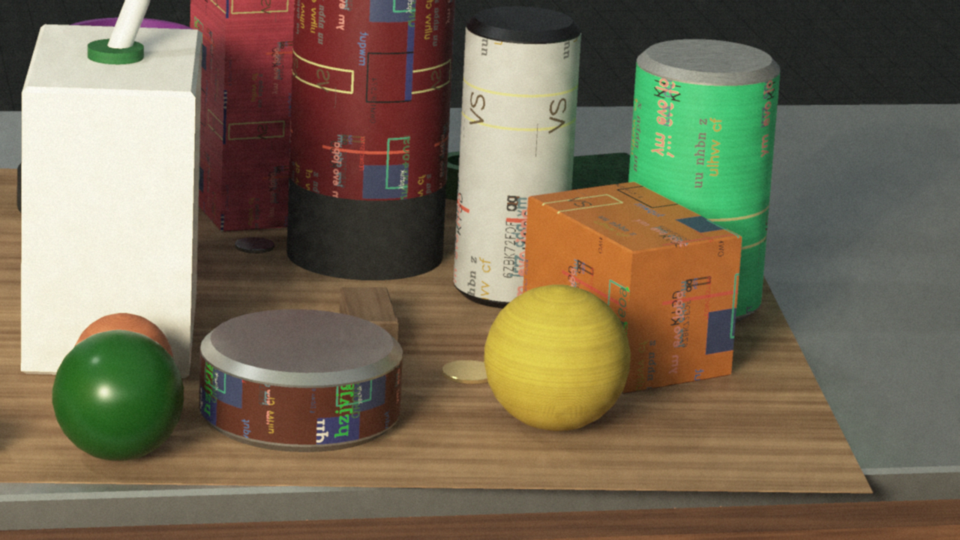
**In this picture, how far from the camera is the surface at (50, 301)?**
1.41 meters.

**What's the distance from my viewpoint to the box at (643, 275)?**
1.42 meters.

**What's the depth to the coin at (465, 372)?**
1.45 meters.

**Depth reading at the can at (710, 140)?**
1.49 meters.

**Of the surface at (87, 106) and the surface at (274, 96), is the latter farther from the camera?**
Yes.

